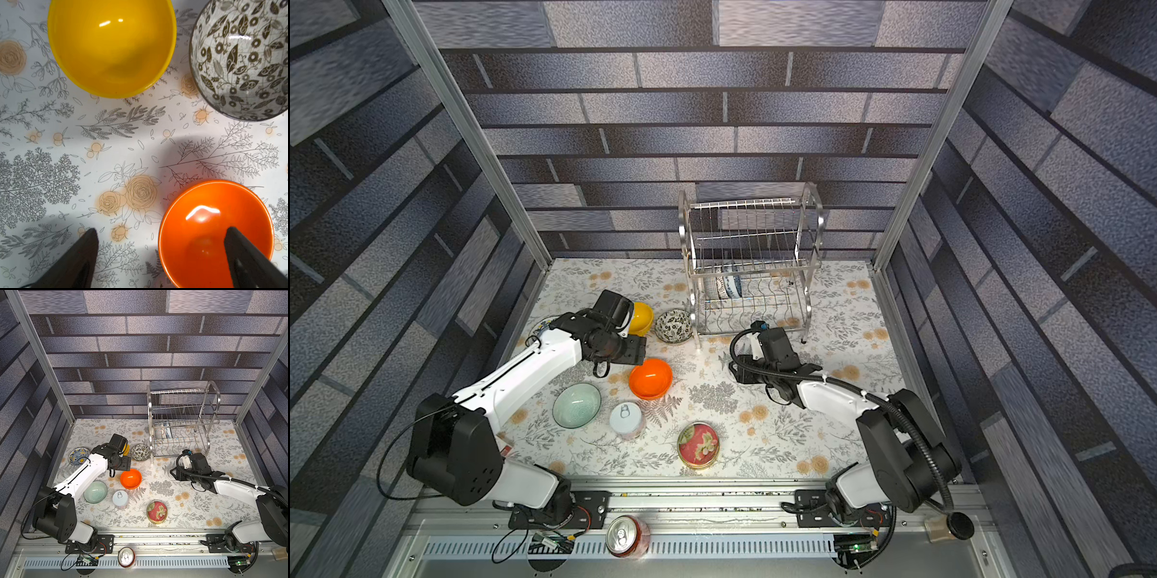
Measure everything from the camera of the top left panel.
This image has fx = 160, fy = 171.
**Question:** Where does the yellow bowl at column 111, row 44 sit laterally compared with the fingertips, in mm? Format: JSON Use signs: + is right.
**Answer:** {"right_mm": -55}

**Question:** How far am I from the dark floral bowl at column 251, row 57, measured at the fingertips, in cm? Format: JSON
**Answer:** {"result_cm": 20.6}

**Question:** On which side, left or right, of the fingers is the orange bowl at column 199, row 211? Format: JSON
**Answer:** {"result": "right"}

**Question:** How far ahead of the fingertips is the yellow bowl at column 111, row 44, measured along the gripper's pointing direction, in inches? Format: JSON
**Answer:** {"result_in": 5.8}

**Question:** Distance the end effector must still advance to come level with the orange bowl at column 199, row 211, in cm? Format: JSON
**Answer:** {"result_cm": 8.4}

